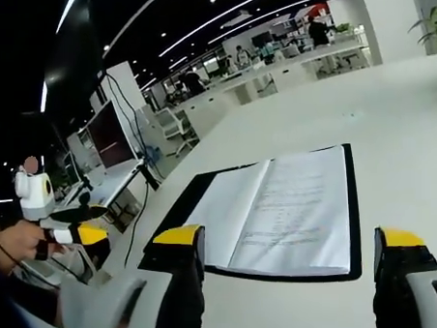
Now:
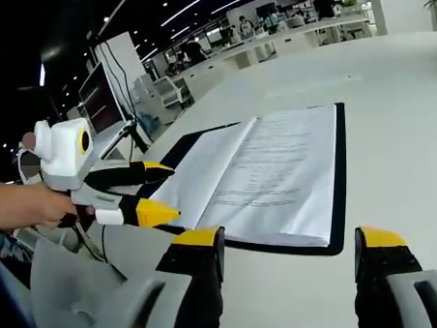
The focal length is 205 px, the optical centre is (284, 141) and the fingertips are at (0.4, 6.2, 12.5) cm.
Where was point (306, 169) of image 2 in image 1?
[325, 210]
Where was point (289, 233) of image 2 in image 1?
[317, 266]
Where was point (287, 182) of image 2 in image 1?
[309, 222]
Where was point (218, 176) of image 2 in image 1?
[242, 218]
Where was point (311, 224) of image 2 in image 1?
[334, 256]
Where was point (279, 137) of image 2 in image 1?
[296, 181]
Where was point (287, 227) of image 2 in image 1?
[315, 261]
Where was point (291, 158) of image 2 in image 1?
[309, 200]
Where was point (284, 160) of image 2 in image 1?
[303, 202]
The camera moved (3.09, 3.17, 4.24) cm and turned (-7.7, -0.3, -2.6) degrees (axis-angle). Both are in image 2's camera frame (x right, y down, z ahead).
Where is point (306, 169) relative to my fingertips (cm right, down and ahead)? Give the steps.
Same point in image 1: (325, 210)
Lens distortion: too large to triangulate
Estimated depth ≈ 27.8 cm
Right of the camera = (x − centre x) × depth ÷ focal length = (306 − 284) × 27.8 ÷ 205 = 3.0 cm
Down from the camera = (y − centre y) × depth ÷ focal length = (169 − 141) × 27.8 ÷ 205 = 3.8 cm
Offset = (right, down, depth) − fingertips = (3.0, 3.8, 27.8) − (0.4, 6.2, 12.5) = (2.6, -2.4, 15.3) cm
Between the fingers? no
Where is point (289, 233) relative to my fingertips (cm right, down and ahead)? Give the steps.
Same point in image 1: (317, 266)
Lens distortion: too large to triangulate
Estimated depth ≈ 19.7 cm
Right of the camera ≈ 0.5 cm
Down from the camera ≈ 9.5 cm
Offset = (right, down, depth) − fingertips = (0.5, 9.5, 19.7) − (0.4, 6.2, 12.5) = (0.1, 3.3, 7.2) cm
Between the fingers? no
